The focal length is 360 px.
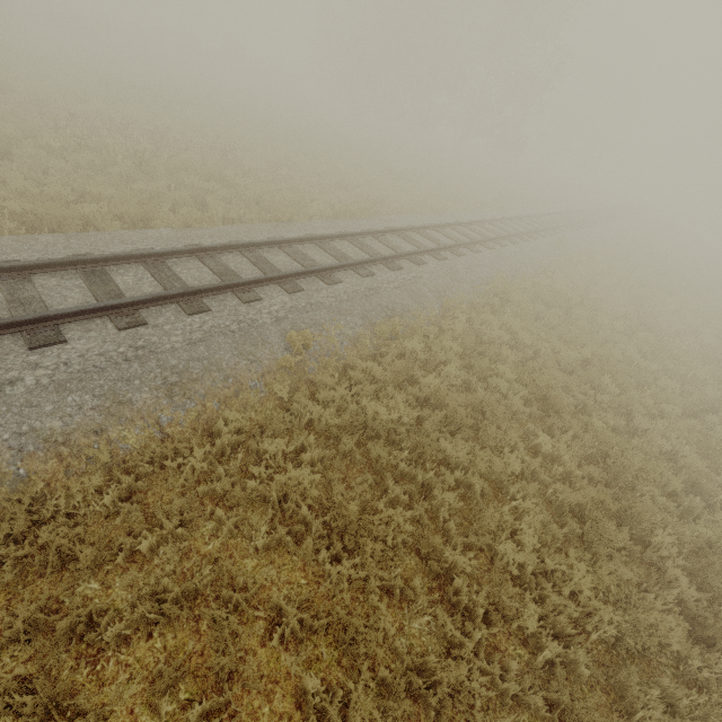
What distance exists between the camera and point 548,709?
156 inches

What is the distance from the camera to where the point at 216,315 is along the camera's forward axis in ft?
21.6

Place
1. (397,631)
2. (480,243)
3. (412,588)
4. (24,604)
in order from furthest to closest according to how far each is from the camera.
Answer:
(480,243)
(412,588)
(397,631)
(24,604)

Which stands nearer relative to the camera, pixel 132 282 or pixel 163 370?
pixel 163 370

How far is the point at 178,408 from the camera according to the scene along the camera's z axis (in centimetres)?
521

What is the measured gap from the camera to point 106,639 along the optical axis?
3.30 meters

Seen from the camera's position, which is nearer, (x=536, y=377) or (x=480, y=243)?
(x=536, y=377)

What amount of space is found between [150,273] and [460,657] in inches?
308

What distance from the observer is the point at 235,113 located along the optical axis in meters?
23.4

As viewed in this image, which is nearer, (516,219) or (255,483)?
(255,483)

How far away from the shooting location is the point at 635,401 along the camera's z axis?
9172 mm

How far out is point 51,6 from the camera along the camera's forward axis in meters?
34.1

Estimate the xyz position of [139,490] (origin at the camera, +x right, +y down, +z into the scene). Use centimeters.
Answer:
(-281, 164, 457)

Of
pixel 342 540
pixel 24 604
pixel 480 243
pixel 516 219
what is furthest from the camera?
pixel 516 219

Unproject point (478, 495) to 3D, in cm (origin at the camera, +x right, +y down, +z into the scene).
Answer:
(183, 210, 562)

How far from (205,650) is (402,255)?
32.4 ft

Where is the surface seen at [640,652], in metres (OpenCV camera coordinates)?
(3.53, 3.68, 4.56)

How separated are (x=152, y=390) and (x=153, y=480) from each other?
124 cm

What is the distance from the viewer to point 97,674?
3.29 metres
